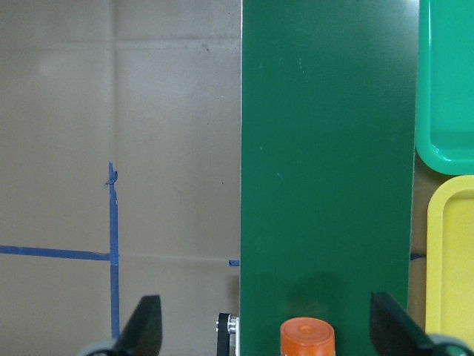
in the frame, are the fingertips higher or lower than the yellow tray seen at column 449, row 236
lower
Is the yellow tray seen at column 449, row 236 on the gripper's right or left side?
right
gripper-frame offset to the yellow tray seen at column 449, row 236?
20.8cm to the right, 2.1cm down and 19.4cm forward
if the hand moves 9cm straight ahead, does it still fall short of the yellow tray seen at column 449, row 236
yes
